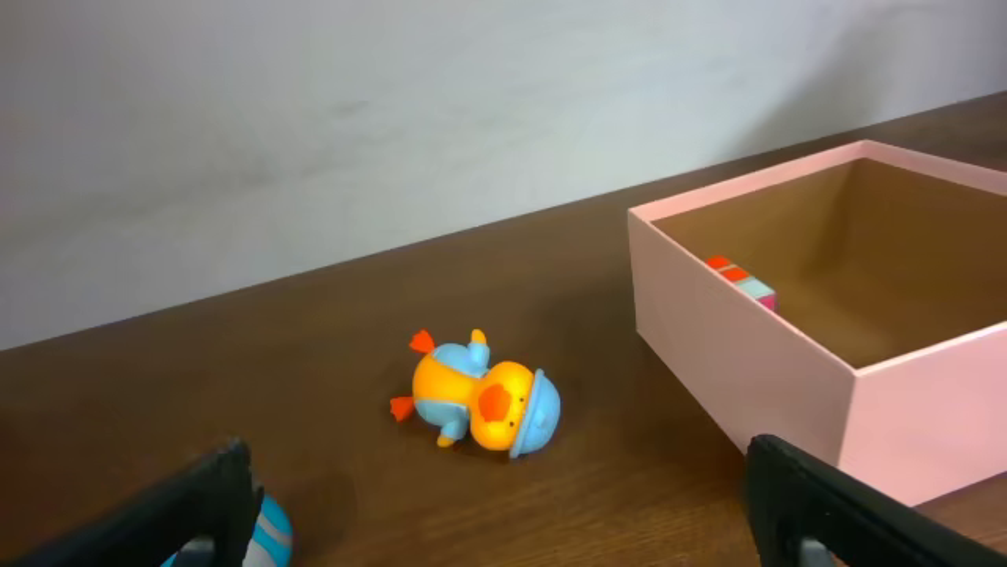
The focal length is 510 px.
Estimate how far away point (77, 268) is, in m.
0.562
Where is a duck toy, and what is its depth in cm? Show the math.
Pixel: (497, 400)
Edge pixels: (415, 373), (557, 421)
Span in the image = √((557 - 415)² + (421 - 373)²) = 150 px
True span ≈ 9.4 cm
Depth = focal length · true span / span in the image = 510 · 9.4 / 150 = 32.0 cm
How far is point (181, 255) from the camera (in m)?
0.577
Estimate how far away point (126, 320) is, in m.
0.593
